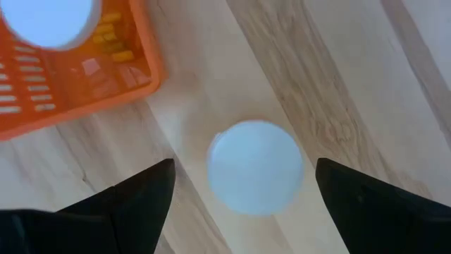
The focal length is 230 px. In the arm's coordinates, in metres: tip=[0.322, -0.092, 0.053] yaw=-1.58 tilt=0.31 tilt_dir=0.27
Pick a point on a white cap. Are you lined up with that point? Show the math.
White cap: at (254, 163)
Where the gripper would land: (248, 168)
Gap right in the picture: about 0.003 m
Gap up in the picture: about 0.003 m
Picture right, in the arm's axes = (cos(yaw), sin(yaw)) = (cos(-1.58), sin(-1.58)) = (-0.009, -1.000)
Picture up, in the arm's axes = (-sin(yaw), cos(yaw)) = (1.000, -0.009)
Move = gap right * picture right + gap up * picture up = 0.003 * (-0.009, -1.000) + 0.003 * (1.000, -0.009) = (0.003, -0.003) m
Goal = tip + move = (0.322, -0.092) + (0.003, -0.003) = (0.325, -0.095) m
Length of the move = sqrt(0.003^2 + (-0.003)^2) = 0.004 m
Lined up (within 0.02 m)? 0.004 < 0.02, so yes
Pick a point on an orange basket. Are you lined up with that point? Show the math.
Orange basket: at (60, 85)
Where the gripper would land: (248, 168)
Gap right in the picture: about -0.145 m
Gap up in the picture: about 0.049 m
Picture right, in the arm's axes = (cos(yaw), sin(yaw)) = (cos(-1.58), sin(-1.58)) = (-0.009, -1.000)
Picture up, in the arm's axes = (-sin(yaw), cos(yaw)) = (1.000, -0.009)
Move = gap right * picture right + gap up * picture up = -0.145 * (-0.009, -1.000) + 0.049 * (1.000, -0.009) = (0.050, 0.145) m
Goal = tip + move = (0.322, -0.092) + (0.050, 0.145) = (0.372, 0.053) m
Length of the move = sqrt(0.050^2 + 0.145^2) = 0.153 m
Lined up (within 0.02 m)? 0.153 >= 0.02, so no
